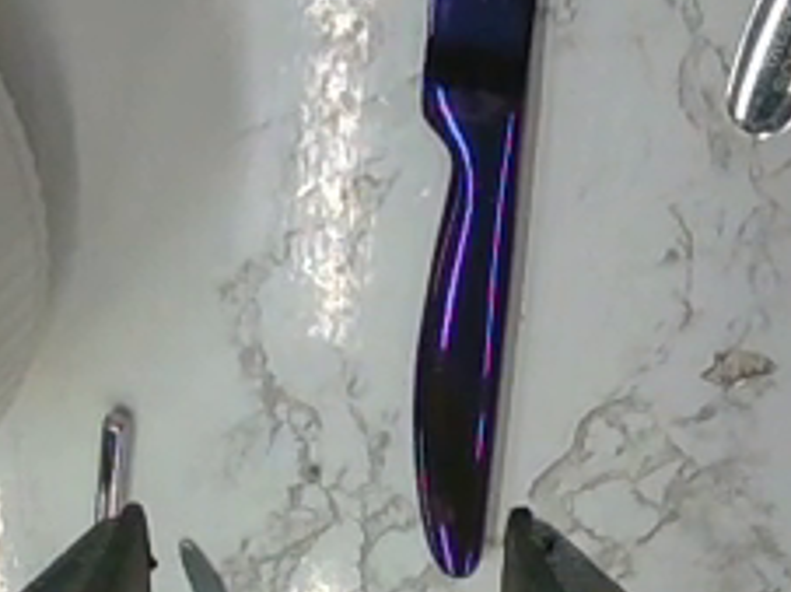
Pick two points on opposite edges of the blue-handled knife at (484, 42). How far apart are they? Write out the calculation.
Real span ≈ 1.8 cm
Opposite edges: (428, 36), (529, 47)
Span in pixels = √((529 − 428)² + (47 − 36)²) = 102 px
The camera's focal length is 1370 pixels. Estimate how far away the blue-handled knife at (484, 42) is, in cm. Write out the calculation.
Depth = focal length × real span / span in pixels = 1370 × 1.8 / 102 = 24.2 cm
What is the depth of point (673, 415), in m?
0.27
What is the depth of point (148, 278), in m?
0.29
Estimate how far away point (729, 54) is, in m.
0.23
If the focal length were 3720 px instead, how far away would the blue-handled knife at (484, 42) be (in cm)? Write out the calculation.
Depth = focal length × real span / span in pixels = 3720 × 1.8 / 102 = 65.6 cm
